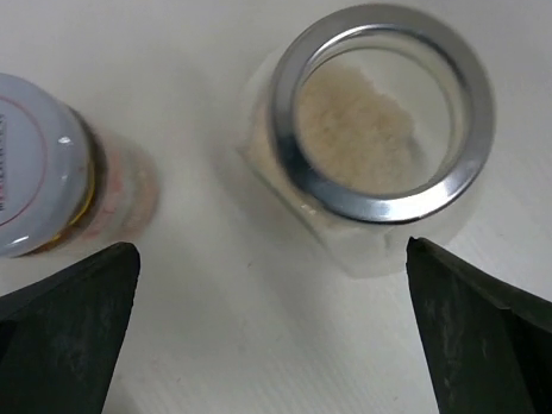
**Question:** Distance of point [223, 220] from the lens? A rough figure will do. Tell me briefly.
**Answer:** About 24 cm from the camera.

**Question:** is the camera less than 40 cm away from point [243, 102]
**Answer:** yes

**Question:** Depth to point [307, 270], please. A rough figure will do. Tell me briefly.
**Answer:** Somewhere near 23 cm.

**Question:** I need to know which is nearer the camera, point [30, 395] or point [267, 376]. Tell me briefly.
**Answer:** Point [30, 395] is in front.

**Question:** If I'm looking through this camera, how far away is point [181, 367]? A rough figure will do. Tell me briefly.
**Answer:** Estimated at 23 cm.

